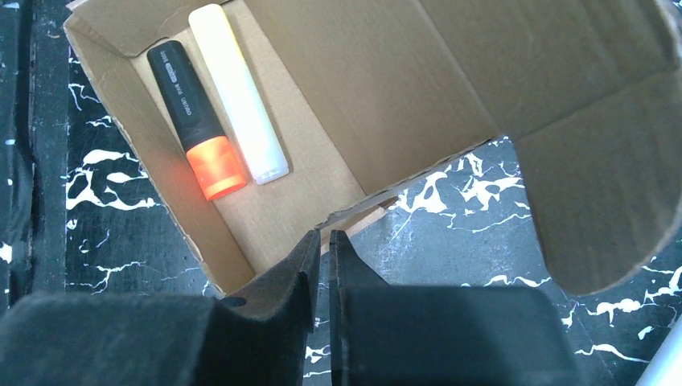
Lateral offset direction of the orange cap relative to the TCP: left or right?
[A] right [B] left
B
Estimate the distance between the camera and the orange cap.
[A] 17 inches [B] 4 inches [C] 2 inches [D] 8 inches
D
